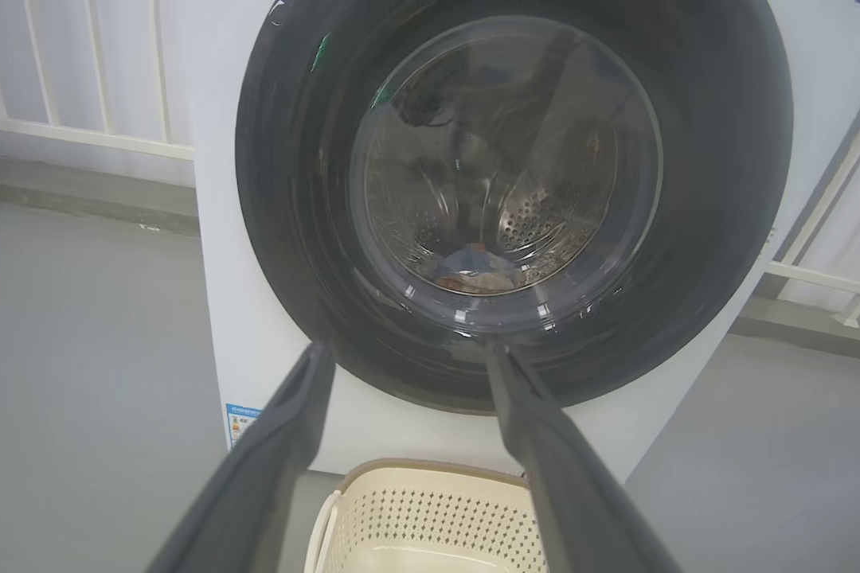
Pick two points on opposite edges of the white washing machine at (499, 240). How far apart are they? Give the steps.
True span ~ 59.9 cm
Edge pixels: (202, 240), (780, 240)
Span in pixels = 780 - 202 = 578 px
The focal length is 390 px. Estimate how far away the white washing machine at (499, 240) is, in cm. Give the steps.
Distance from the camera = focal length * true span / span in pixels = 390 * 59.9 / 578 = 40.4 cm
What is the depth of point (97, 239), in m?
1.107
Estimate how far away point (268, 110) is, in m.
0.313
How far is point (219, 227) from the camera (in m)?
0.398
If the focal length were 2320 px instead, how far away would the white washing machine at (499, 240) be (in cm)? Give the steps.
Distance from the camera = focal length * true span / span in pixels = 2320 * 59.9 / 578 = 240.4 cm
